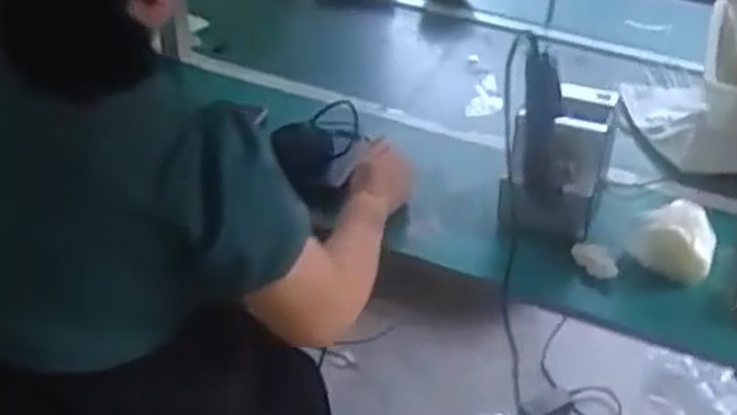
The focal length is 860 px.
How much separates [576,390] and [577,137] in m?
1.007

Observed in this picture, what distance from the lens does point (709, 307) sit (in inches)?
41.92

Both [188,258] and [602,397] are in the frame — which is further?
[602,397]

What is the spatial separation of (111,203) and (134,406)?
0.241m

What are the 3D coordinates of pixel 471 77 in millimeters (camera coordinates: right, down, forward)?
(208, -262, 1714)

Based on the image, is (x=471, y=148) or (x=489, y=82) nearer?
(x=471, y=148)

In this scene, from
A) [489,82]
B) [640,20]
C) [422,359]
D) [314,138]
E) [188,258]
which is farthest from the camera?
[422,359]

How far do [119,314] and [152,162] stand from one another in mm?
214

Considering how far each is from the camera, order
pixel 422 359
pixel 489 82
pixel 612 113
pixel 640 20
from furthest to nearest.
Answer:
pixel 422 359, pixel 640 20, pixel 489 82, pixel 612 113

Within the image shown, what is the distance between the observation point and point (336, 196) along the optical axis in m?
1.256

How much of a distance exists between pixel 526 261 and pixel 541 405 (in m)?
0.913

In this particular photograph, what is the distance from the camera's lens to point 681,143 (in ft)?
4.477

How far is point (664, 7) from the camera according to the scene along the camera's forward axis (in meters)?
1.878

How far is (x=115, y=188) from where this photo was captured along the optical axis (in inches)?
39.13

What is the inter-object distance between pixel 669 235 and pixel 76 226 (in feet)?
2.412

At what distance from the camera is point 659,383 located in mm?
1963

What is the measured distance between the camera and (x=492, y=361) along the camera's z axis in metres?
2.078

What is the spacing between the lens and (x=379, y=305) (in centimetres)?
226.5

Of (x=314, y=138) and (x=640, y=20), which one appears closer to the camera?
(x=314, y=138)

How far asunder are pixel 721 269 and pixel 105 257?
32.36 inches

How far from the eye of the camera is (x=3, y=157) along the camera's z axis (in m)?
1.073

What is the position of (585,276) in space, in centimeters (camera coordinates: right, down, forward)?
(29.4, 9.4, 114.2)

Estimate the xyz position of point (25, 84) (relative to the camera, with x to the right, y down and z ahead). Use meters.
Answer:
(-0.400, -0.144, 1.033)
